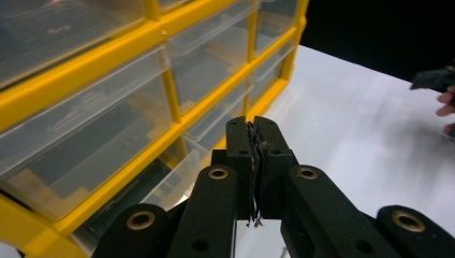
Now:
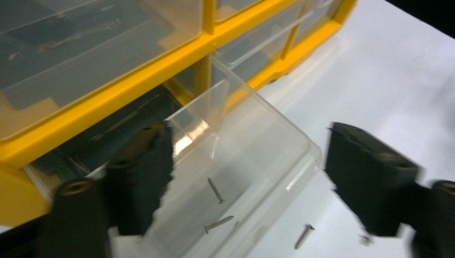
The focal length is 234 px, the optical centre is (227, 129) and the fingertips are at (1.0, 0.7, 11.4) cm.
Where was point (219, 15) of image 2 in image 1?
[182, 109]
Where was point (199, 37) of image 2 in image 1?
[171, 127]
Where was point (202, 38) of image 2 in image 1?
[173, 127]
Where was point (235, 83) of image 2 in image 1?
[202, 151]
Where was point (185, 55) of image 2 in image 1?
[164, 140]
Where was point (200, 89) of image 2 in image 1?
[182, 156]
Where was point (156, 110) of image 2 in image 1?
[152, 176]
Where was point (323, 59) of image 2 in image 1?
[280, 109]
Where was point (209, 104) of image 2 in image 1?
[190, 166]
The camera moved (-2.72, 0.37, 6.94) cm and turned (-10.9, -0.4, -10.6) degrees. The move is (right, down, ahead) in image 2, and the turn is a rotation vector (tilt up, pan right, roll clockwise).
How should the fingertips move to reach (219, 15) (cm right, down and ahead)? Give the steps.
Same point in image 1: (182, 109)
Lens distortion: small
Corrected for the turn = (182, 109) rotated by (10.9, 0.4, 10.6) degrees = (191, 55)
Parallax in y = 55 − 15 = 40 px
Pixels from centre = 55 − 129 = -74 px
Depth = (focal length × move down − pixels from centre × move ahead) / parallax = (234 × 0.37 − (-74) × 6.94) / 40 = (86.58 − (-513.56)) / 40 = 600.14 / 40 = 15.0 cm
Right of the camera = (x − centre x) × depth / focal length = (219 − 227) × 15.0 / 234 = -0.5 cm
Down from the camera = (y − centre y) × depth / focal length = (15 − 129) × 15.0 / 234 = -7.3 cm
Offset = (right, down, depth) − fingertips = (-0.5, -7.3, 15.0) − (1.0, 0.7, 11.4) = (-1.5, -8.0, 3.6) cm
Between the fingers? no
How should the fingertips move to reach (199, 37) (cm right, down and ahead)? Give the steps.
Same point in image 1: (171, 127)
Lens distortion: small
Corrected for the turn = (171, 127) rotated by (10.9, 0.4, 10.6) degrees = (177, 72)
Parallax in y = 72 − 37 = 35 px
Pixels from centre = 72 − 129 = -57 px
Depth = (focal length × move down − pixels from centre × move ahead) / parallax = (234 × 0.37 − (-57) × 6.94) / 35 = (86.58 − (-395.58)) / 35 = 482.16 / 35 = 13.8 cm
Right of the camera = (x − centre x) × depth / focal length = (199 − 227) × 13.8 / 234 = -1.7 cm
Down from the camera = (y − centre y) × depth / focal length = (37 − 129) × 13.8 / 234 = -5.4 cm
Offset = (right, down, depth) − fingertips = (-1.7, -5.4, 13.8) − (1.0, 0.7, 11.4) = (-2.7, -6.1, 2.4) cm
Between the fingers? no
